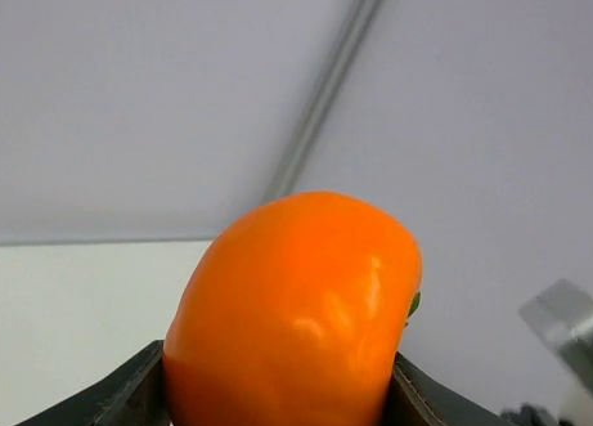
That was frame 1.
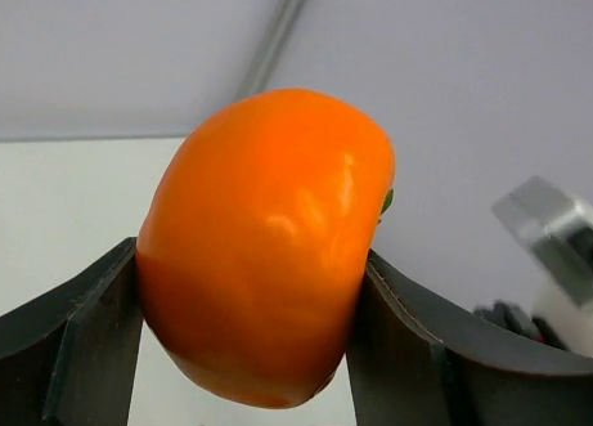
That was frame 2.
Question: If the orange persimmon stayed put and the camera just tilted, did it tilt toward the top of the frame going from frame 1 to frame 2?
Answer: No

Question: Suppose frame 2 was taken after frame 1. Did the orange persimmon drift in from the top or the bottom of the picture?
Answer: The bottom

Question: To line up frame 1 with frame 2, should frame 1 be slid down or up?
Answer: Up

